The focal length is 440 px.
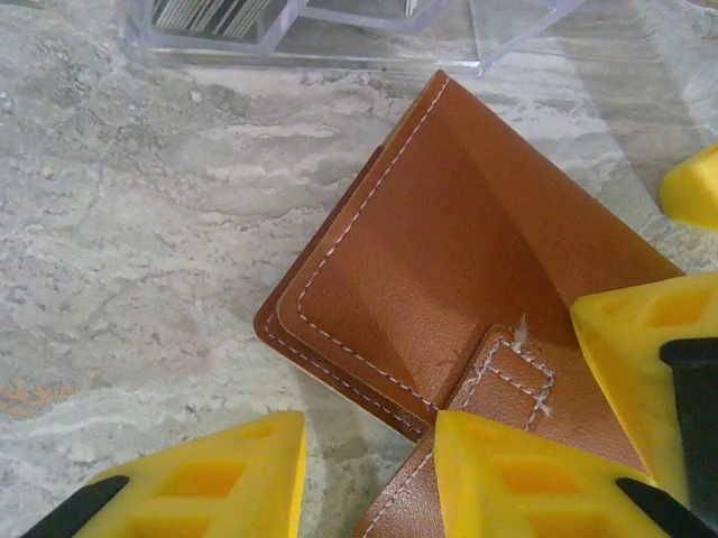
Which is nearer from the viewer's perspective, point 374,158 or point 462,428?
point 462,428

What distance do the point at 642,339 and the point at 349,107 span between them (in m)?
0.086

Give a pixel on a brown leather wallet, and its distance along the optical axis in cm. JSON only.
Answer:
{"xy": [449, 247], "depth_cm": 9.6}

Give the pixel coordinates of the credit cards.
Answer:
[213, 11]

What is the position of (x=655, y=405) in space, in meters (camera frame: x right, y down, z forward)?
(0.046, 0.021, 0.069)

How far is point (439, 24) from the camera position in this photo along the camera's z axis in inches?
4.93

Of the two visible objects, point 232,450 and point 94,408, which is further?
point 94,408

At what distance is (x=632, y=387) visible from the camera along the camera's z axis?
0.073 meters

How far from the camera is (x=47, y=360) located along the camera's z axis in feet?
0.311

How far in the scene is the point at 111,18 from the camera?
0.105 meters

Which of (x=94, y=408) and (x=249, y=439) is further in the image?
(x=94, y=408)

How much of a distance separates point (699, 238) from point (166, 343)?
16.0 centimetres

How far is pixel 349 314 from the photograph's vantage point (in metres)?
0.089

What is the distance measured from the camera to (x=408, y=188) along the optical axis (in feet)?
0.311

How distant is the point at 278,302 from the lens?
0.089 meters

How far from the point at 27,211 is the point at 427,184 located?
8.9cm

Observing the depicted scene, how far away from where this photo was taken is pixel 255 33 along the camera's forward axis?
0.366ft

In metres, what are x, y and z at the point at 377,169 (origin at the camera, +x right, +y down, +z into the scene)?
(0.003, -0.021, 0.094)

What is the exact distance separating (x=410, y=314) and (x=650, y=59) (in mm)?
125
